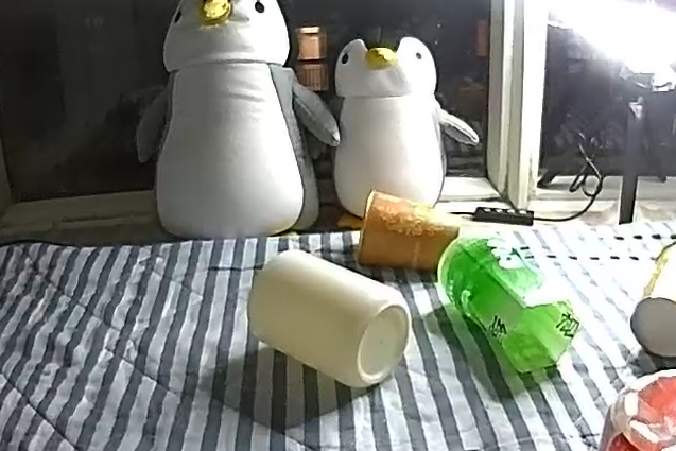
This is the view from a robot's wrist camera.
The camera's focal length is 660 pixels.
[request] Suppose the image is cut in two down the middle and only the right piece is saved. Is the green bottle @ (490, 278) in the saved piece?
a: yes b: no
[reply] a
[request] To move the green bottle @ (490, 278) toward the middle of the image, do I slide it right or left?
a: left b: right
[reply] a
